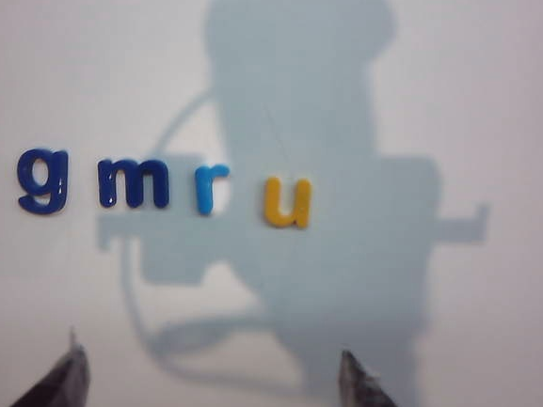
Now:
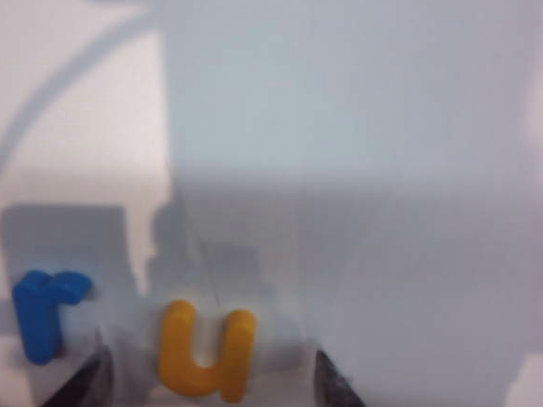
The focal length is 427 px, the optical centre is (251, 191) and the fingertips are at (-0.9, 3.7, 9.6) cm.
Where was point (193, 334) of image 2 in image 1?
[279, 194]
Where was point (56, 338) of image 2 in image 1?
[212, 200]
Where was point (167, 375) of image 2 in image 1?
[269, 213]
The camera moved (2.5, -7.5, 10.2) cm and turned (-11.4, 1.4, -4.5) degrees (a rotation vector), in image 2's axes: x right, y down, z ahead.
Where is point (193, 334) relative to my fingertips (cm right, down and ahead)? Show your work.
Match in image 1: (279, 194)
Lens distortion: small
Without the rotation = (279, 194) rotated by (11.4, -1.4, 4.5) degrees = (272, 110)
Shift in y = 110 - 334 = -224 px
Pixels from centre = 110 - 191 = -81 px
Depth = (focal length · move down - pixels from centre · move ahead) / shift = (427 · (-7.5) - (-81) · 10.2) / (-224) = (-3202.5 - (-826.2)) / (-224) = -2376.3 / (-224) = 10.6 cm
Right of the camera = (x - centre x) · depth / focal length = (193 - 251) · 10.6 / 427 = -1.4 cm
Down from the camera = (y - centre y) · depth / focal length = (334 - 191) · 10.6 / 427 = 3.5 cm
Offset = (right, down, depth) - fingertips = (-1.4, 3.5, 10.6) - (-0.9, 3.7, 9.6) = (-0.5, -0.2, 1.0) cm
Would the fingertips close on that exact spot? maybe
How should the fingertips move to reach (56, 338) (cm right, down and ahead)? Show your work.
Match in image 1: (212, 200)
Lens distortion: small
Without the rotation = (212, 200) rotated by (11.4, -1.4, 4.5) degrees = (203, 111)
Shift in y = 111 - 338 = -227 px
Pixels from centre = 111 - 191 = -80 px
Depth = (focal length · move down - pixels from centre · move ahead) / shift = (427 · (-7.5) - (-80) · 10.2) / (-227) = (-3202.5 - (-816)) / (-227) = -2386.5 / (-227) = 10.5 cm
Right of the camera = (x - centre x) · depth / focal length = (56 - 251) · 10.5 / 427 = -4.8 cm
Down from the camera = (y - centre y) · depth / focal length = (338 - 191) · 10.5 / 427 = 3.6 cm
Offset = (right, down, depth) - fingertips = (-4.8, 3.6, 10.5) - (-0.9, 3.7, 9.6) = (-3.9, -0.1, 0.9) cm
Would the fingertips close on that exact spot? maybe
